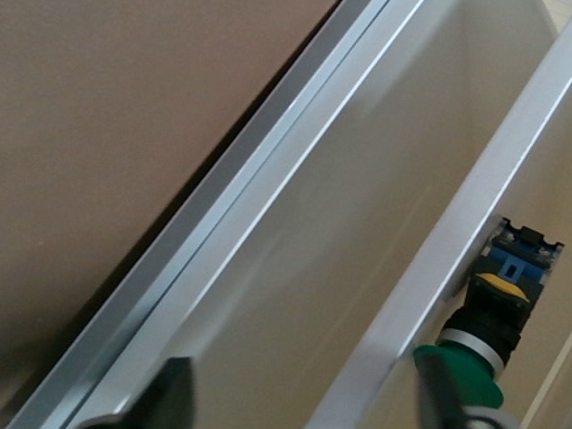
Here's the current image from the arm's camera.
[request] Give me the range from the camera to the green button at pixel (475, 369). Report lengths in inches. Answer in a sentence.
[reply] From where the picture was taken, the green button at pixel (475, 369) is about 6.9 in away.
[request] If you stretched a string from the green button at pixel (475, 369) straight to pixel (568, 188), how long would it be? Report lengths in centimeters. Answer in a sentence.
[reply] The estimated distance from pixel (568, 188) to the green button at pixel (475, 369) is 16.0 cm.
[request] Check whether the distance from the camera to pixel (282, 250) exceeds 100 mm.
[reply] yes
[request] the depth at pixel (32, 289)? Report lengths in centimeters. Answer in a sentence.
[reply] From the viewpoint of this photo, pixel (32, 289) is 16.4 cm away.
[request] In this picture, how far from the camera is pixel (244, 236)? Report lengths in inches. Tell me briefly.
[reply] From the lens, pixel (244, 236) is about 6.9 in away.
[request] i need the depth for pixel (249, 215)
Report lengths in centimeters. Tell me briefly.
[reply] Pixel (249, 215) appears at a camera distance of 17.7 cm.
